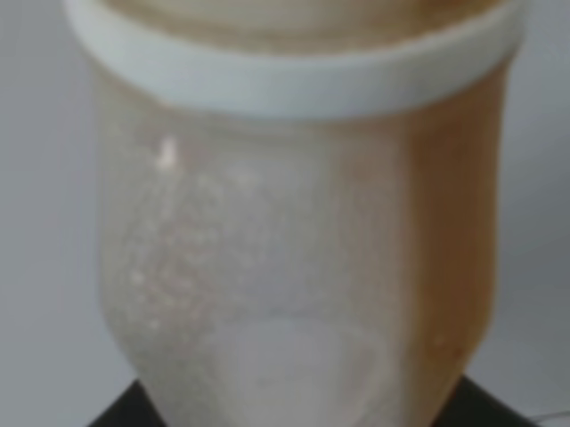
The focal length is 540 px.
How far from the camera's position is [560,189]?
0.198 meters

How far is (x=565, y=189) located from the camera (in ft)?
0.650

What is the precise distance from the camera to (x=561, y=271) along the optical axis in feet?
0.663

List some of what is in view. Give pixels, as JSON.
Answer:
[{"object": "bottle", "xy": [294, 223]}]
